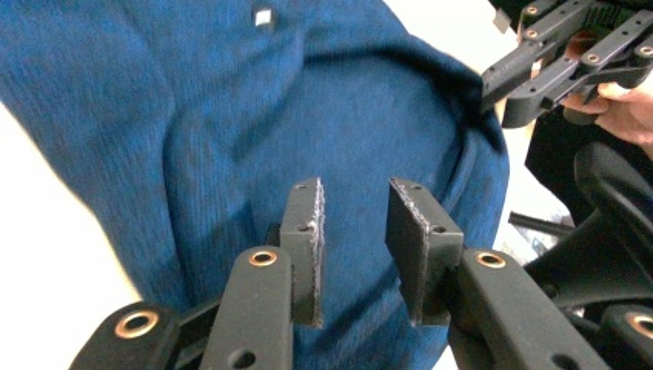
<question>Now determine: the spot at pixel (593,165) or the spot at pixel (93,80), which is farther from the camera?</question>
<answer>The spot at pixel (593,165)</answer>
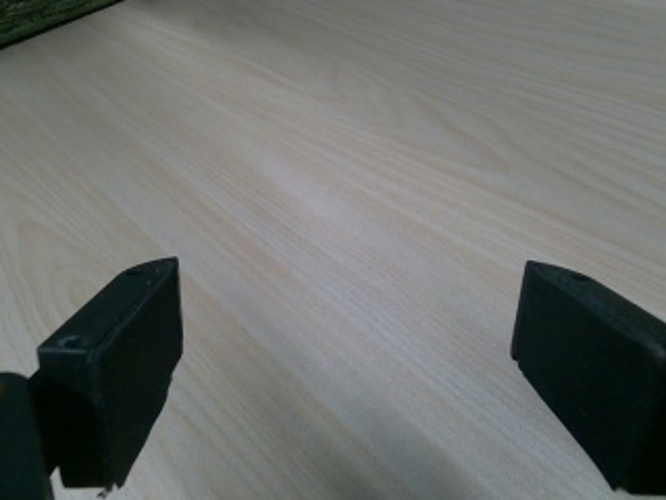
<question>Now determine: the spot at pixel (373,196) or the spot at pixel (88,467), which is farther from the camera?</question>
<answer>The spot at pixel (373,196)</answer>
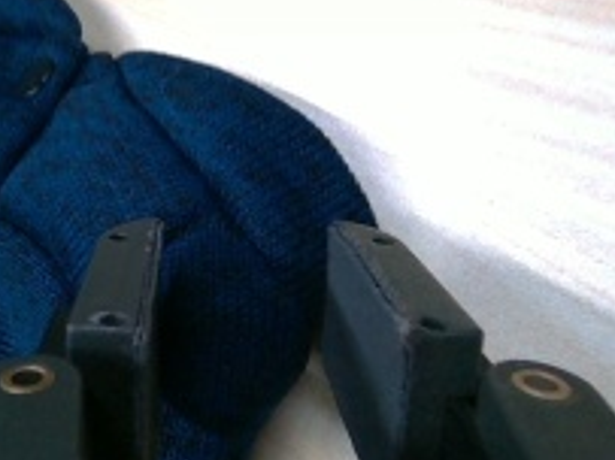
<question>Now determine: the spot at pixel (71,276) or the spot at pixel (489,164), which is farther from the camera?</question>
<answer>The spot at pixel (489,164)</answer>
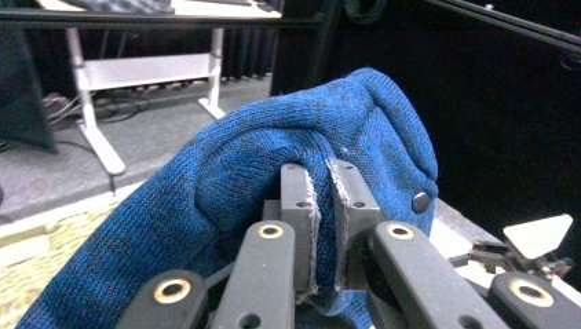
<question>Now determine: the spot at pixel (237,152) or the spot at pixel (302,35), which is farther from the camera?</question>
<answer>The spot at pixel (302,35)</answer>
